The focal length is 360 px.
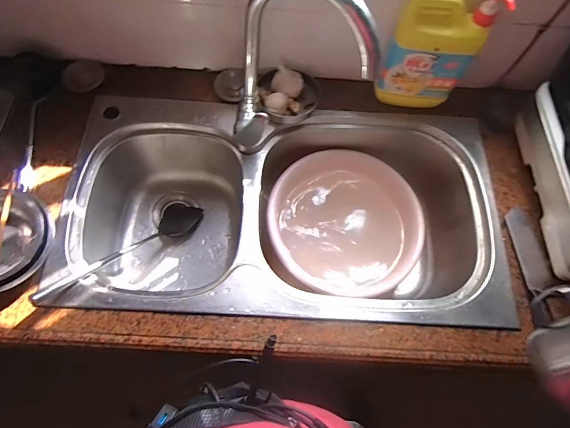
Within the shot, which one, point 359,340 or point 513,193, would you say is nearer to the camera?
point 359,340

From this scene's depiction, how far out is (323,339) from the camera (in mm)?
571

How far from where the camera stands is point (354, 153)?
0.801m

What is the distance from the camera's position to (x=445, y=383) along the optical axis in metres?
1.131

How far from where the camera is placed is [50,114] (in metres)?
0.668

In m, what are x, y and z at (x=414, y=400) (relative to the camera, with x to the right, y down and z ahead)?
(0.410, 0.590, 1.159)

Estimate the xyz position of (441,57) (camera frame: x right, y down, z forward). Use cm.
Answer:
(26.8, -26.8, 62.9)

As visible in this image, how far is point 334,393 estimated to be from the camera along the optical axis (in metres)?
1.193

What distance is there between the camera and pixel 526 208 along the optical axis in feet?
2.205

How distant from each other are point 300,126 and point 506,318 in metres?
0.493

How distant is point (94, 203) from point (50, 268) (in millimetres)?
145

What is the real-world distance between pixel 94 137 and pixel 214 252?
0.327 metres

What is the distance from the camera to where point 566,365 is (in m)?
0.433

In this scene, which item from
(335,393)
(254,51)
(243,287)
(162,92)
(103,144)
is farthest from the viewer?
(335,393)

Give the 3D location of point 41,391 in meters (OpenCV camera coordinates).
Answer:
(-0.385, 0.280, 0.555)

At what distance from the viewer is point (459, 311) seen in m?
0.594

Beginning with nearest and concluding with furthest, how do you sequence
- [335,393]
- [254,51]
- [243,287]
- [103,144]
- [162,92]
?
[254,51]
[243,287]
[103,144]
[162,92]
[335,393]

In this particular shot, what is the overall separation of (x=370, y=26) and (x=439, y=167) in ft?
1.514

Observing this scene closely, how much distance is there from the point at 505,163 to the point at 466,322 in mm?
322

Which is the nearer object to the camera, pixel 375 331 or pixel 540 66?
pixel 375 331

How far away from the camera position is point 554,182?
0.611m

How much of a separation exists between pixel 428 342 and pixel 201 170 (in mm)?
559

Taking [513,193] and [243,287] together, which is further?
[513,193]
